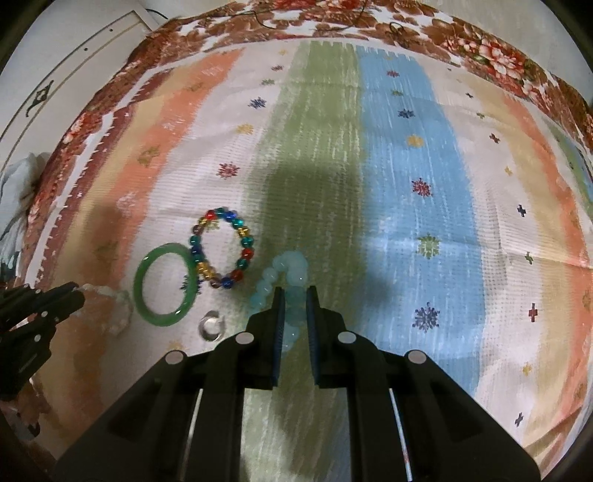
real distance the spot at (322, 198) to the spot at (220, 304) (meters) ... 0.121
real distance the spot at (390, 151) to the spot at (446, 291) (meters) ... 0.146
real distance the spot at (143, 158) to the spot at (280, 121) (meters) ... 0.191
